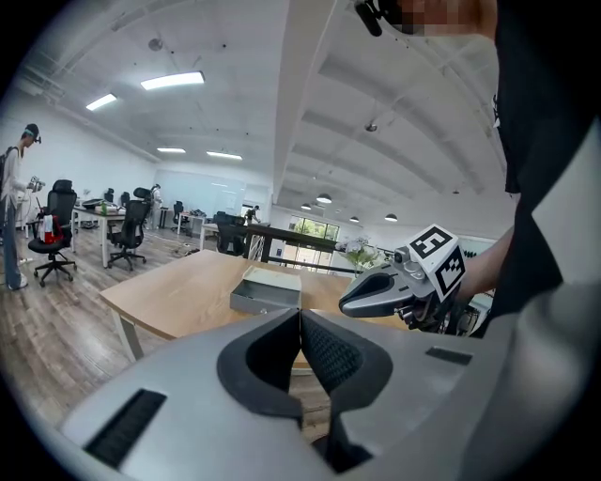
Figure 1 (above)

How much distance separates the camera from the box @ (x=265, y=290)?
56 cm.
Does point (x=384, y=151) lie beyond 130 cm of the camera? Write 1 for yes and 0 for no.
1
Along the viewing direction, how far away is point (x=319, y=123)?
290 cm.
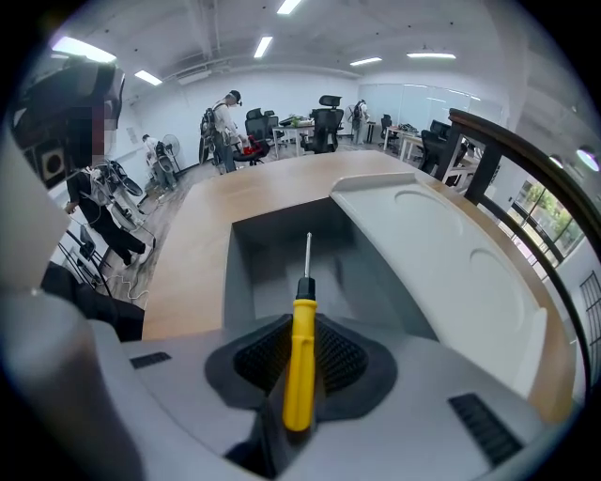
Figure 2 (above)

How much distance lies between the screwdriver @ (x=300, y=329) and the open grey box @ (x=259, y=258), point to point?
11 cm.
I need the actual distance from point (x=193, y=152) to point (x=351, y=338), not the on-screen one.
552 cm.
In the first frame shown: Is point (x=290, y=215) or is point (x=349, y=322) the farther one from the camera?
Point (x=290, y=215).
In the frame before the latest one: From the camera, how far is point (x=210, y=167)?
482 cm.
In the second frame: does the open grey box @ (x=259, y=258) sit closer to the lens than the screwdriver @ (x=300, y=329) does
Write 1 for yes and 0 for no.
0
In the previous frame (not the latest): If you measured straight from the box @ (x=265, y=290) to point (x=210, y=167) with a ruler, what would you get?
640 cm.
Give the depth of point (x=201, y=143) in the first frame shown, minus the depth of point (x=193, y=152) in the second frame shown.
74 cm.
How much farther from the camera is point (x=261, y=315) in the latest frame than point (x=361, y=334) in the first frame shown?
7 cm.
